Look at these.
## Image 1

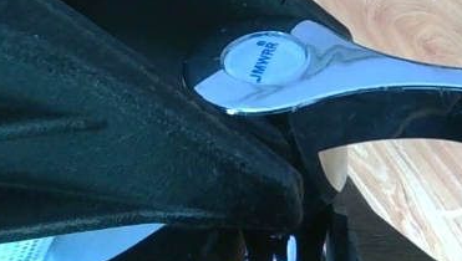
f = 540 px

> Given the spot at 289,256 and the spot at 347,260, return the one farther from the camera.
Of the spot at 289,256 and the spot at 347,260, the one farther from the camera is the spot at 289,256.
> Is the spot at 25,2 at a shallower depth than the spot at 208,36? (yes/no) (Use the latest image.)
yes
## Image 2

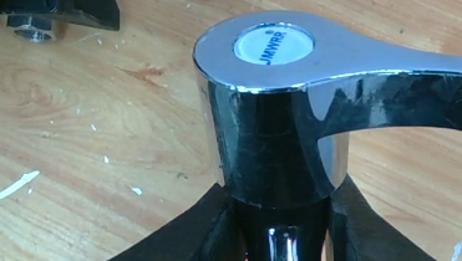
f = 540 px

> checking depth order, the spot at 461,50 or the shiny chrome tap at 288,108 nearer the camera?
In the depth comparison of the spot at 461,50 and the shiny chrome tap at 288,108, the closer one is the shiny chrome tap at 288,108.
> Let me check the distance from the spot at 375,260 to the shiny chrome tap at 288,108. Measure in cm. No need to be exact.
The estimated distance from the shiny chrome tap at 288,108 to the spot at 375,260 is 3 cm.
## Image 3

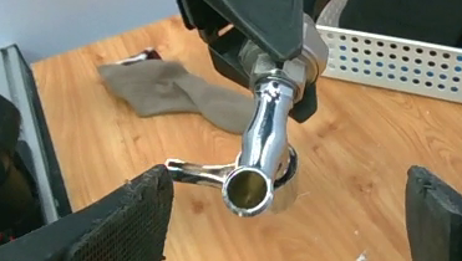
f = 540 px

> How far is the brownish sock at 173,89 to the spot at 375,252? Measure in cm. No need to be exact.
The 3D distance between the brownish sock at 173,89 and the spot at 375,252 comes to 32 cm.
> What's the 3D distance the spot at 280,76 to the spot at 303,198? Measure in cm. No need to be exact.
Between the spot at 280,76 and the spot at 303,198, the distance is 32 cm.
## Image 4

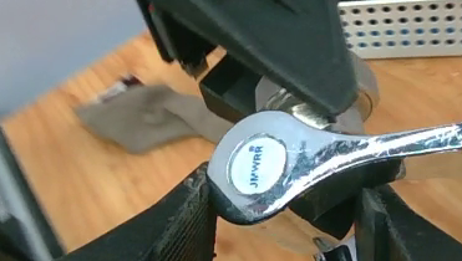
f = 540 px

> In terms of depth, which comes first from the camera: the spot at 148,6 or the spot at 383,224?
Between the spot at 148,6 and the spot at 383,224, the one more in the foreground is the spot at 383,224.
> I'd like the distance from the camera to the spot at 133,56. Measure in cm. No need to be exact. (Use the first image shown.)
From the look of it, the spot at 133,56 is 8 cm from the camera.
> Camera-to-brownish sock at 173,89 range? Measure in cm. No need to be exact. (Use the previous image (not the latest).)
The brownish sock at 173,89 has a depth from the camera of 67 cm.
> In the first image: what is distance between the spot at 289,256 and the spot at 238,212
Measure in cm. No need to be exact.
The direct distance between the spot at 289,256 and the spot at 238,212 works out to 3 cm.
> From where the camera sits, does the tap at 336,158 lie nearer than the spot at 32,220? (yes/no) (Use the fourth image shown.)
yes
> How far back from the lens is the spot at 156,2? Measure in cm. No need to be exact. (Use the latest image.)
Measured from the camera, the spot at 156,2 is 19 cm away.
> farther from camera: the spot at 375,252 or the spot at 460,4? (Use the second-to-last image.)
In terms of distance to the camera, between the spot at 375,252 and the spot at 460,4 the larger belongs to the spot at 460,4.
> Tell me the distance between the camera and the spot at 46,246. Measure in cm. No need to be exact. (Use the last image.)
In camera coordinates, the spot at 46,246 has a depth of 54 cm.
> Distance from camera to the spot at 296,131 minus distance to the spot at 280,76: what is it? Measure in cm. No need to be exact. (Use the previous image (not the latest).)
The range offset of the spot at 296,131 beyond the spot at 280,76 is 37 cm.
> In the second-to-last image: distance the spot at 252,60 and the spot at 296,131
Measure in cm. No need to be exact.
From the spot at 252,60 to the spot at 296,131 it is 36 cm.
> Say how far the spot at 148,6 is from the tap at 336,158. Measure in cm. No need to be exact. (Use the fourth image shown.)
Measured point to point, the spot at 148,6 and the tap at 336,158 are 12 cm apart.
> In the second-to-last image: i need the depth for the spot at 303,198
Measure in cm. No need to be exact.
The spot at 303,198 is at a depth of 54 cm.
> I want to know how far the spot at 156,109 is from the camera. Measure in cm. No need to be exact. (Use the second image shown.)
From the look of it, the spot at 156,109 is 33 cm from the camera.
